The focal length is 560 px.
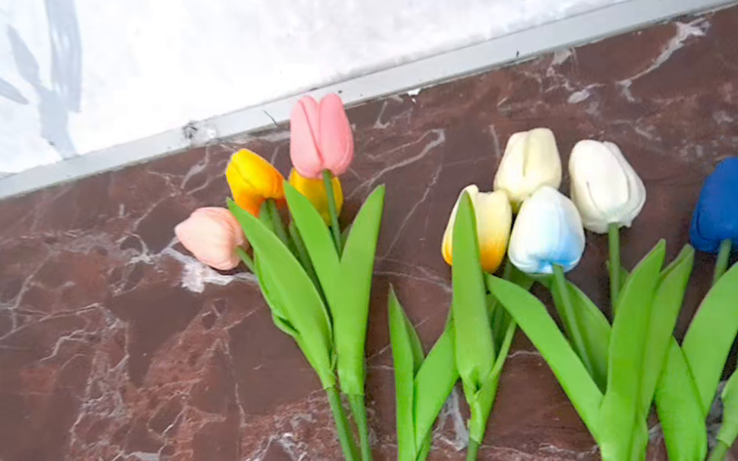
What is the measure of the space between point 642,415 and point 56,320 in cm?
38.0

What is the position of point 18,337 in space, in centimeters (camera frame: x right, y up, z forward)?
(-26.2, -7.5, 39.1)

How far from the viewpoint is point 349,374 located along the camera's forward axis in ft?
0.973

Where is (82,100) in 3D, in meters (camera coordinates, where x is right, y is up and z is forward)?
(-0.226, 0.092, 0.445)

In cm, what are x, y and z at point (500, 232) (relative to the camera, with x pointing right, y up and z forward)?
(6.8, -0.4, 31.2)

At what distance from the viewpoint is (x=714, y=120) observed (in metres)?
0.354

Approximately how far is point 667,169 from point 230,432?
0.291 m

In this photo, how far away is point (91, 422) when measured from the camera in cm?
34.6

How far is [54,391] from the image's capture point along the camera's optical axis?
14.28 inches

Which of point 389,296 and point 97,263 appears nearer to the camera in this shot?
point 389,296

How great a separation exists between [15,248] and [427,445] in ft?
1.173

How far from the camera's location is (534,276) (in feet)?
1.024

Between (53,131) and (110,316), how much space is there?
176 mm

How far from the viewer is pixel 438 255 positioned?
34.9 centimetres

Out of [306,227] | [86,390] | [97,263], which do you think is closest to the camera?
[306,227]

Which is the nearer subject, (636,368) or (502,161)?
(636,368)

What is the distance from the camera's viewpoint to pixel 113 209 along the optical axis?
42.6cm

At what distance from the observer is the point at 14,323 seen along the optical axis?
397 millimetres

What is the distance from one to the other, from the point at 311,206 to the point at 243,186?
1.90 inches

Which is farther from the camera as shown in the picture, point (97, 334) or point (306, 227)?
point (97, 334)

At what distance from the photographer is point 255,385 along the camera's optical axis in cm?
33.4

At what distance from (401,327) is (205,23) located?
9.52 inches

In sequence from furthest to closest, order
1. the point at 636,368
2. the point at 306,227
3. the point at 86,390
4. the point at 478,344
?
the point at 86,390 > the point at 306,227 > the point at 478,344 > the point at 636,368
